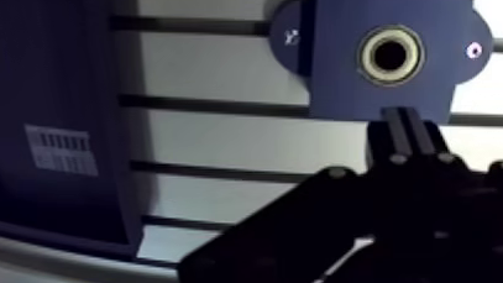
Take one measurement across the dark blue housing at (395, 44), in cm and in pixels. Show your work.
Actual size ≈ 12.0 cm
Endpoints: (269, 40), (494, 48)
Size in the image = √((494 - 269)² + (48 - 40)²) = 225 px
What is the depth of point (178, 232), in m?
0.321
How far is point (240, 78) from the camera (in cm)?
26.2
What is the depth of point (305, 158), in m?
0.289
